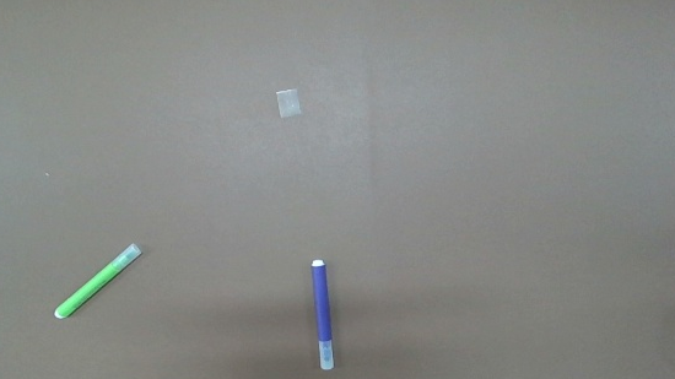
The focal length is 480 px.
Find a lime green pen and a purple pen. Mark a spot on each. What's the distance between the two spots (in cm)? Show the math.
Lime green pen: at (100, 280), depth ~ 57.7 cm
Purple pen: at (318, 265), depth ~ 56.0 cm
Gap in the image plane ~ 26.6 cm
Depth gap = 57.7 - 56.0 = 1.7 cm
Distance = sqrt(gap in the image plane**2 + depth gap**2) = sqrt(26.6**2 + 1.7**2) = 26.7 cm
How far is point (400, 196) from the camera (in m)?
0.555
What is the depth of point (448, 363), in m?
0.571
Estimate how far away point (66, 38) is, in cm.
55.5
